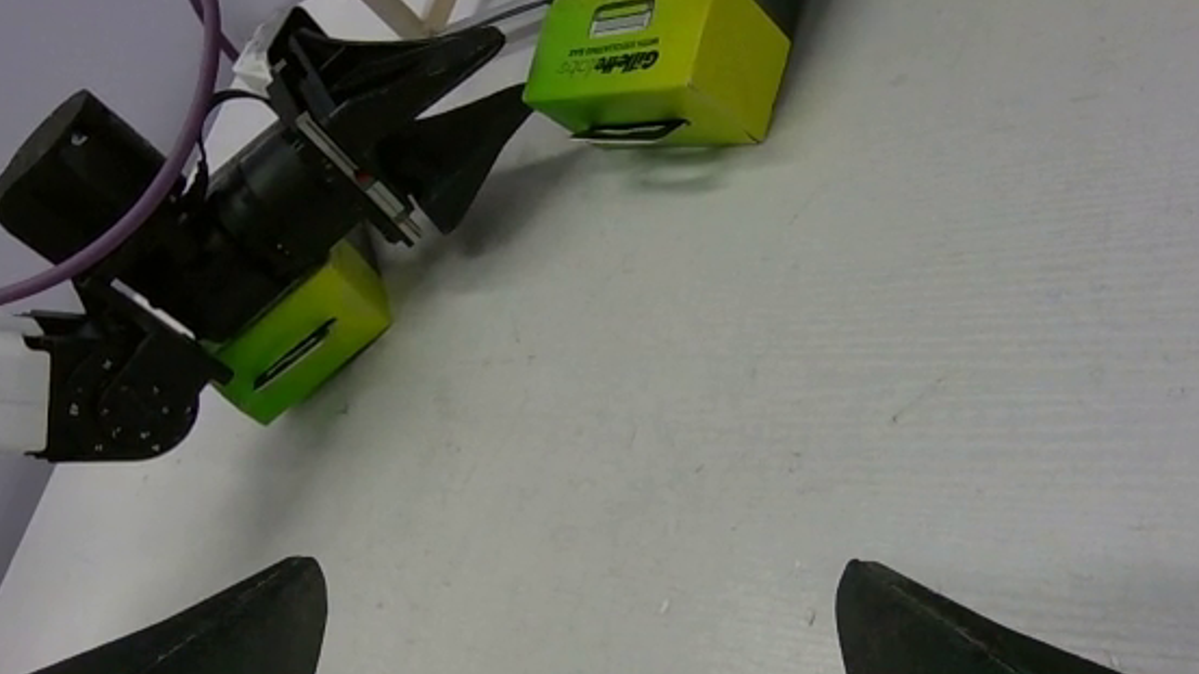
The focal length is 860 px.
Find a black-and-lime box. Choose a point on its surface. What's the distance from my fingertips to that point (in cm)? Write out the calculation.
Where the fingertips would meet: pixel (564, 564), depth ≈ 14.9 cm
Black-and-lime box: pixel (664, 42), depth ≈ 33.0 cm
Ahead = object depth - fingertip depth = 33.0 - 14.9 = 18.1 cm
Right of the fingertips ≈ 3.5 cm
Down from the fingertips ≈ -18.0 cm
Total distance = √(ahead² + right² + down²) = √(18.1² + 3.5² + (-18.0)²) = 25.8 cm
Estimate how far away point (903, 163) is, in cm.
30.6
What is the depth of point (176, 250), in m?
0.40
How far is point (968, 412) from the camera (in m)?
0.26
